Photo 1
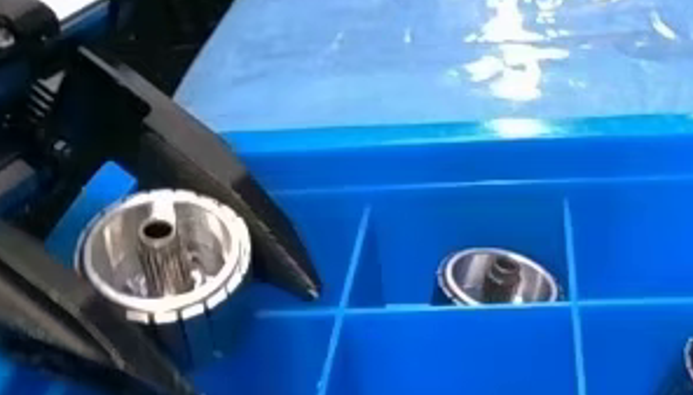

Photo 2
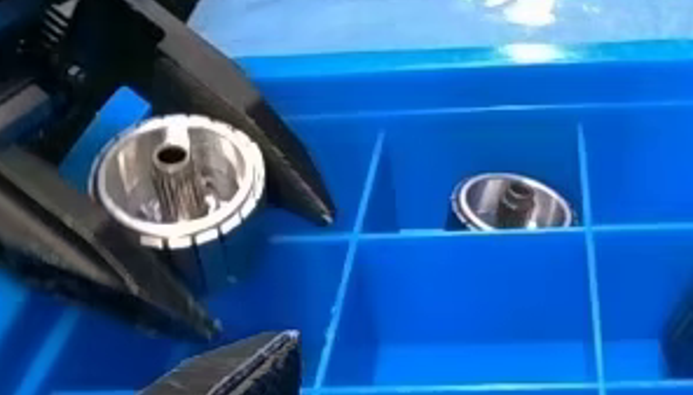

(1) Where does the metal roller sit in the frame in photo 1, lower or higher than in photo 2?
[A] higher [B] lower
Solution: [B] lower
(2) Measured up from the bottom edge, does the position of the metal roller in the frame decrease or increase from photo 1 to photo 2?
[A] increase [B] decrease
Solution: [A] increase
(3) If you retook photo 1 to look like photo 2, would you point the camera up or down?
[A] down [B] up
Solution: [A] down
